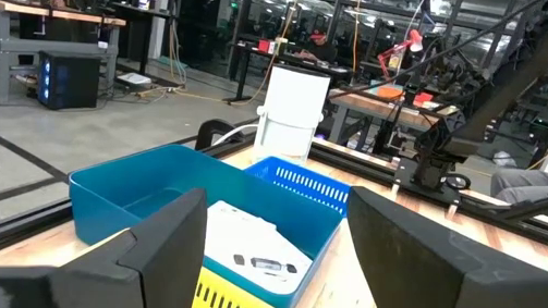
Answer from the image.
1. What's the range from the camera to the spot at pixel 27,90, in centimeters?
approximately 310.4 cm
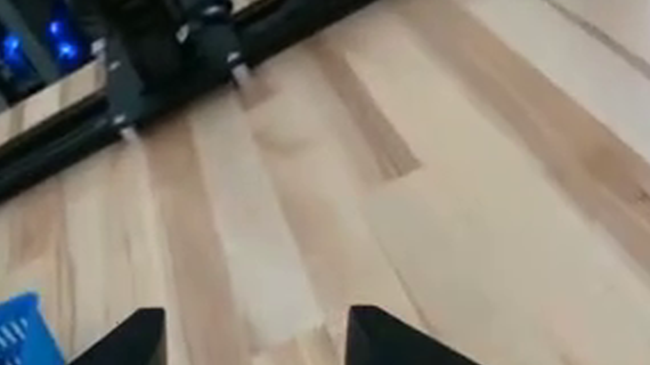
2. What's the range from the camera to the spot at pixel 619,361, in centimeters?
approximately 32.3 cm
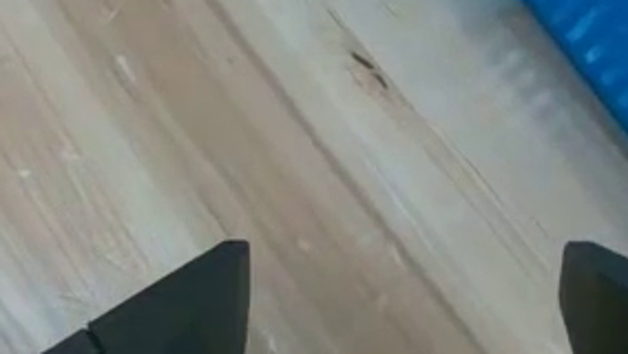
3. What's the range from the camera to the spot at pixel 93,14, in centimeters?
approximately 13.5 cm
